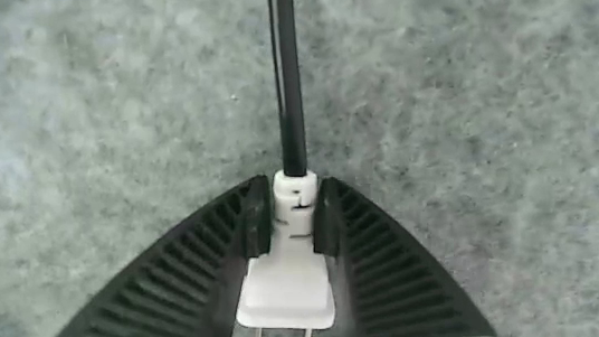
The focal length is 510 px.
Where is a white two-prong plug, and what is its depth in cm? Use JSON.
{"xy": [285, 295], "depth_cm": 12.4}
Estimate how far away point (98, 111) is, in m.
0.126
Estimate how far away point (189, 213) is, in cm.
13.1
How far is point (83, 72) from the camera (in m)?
0.124
